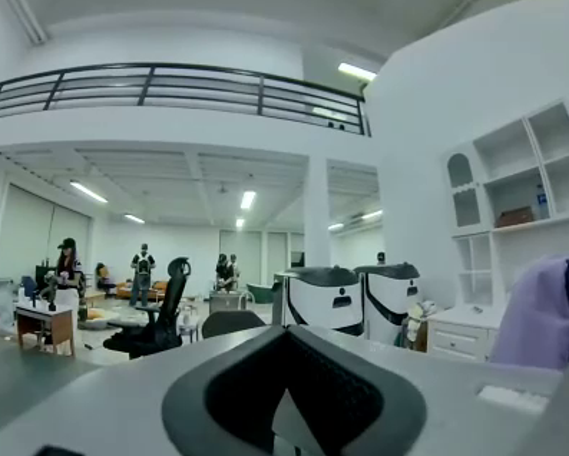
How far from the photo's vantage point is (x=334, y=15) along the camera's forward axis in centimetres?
274.7

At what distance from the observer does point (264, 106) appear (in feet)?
8.761

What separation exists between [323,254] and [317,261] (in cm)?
10.7

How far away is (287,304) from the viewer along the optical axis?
1633 mm

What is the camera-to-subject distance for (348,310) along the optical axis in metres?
1.512

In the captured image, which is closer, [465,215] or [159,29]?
[465,215]

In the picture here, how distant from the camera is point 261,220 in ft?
21.980

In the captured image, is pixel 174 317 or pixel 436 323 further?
pixel 174 317

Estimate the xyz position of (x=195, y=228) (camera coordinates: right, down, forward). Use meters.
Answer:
(-3.006, 0.044, 7.061)

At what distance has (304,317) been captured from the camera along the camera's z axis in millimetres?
1446

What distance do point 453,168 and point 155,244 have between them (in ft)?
25.421

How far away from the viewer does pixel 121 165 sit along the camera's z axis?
309.2 centimetres

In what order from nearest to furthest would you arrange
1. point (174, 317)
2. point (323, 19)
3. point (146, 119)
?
point (174, 317), point (146, 119), point (323, 19)

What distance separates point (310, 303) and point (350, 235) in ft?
21.069

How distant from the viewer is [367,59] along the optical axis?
11.312 ft

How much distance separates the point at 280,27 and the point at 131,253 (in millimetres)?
7595

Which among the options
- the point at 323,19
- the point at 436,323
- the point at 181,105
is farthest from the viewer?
the point at 323,19

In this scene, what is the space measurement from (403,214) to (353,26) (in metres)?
3.547

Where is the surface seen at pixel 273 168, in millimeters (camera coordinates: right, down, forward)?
(-188, -967, 3430)

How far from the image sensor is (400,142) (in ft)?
7.605

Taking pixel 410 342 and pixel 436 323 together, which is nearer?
pixel 436 323

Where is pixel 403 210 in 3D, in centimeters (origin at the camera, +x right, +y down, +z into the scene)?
(137.6, -19.6, 231.6)

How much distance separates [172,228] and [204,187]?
3724mm
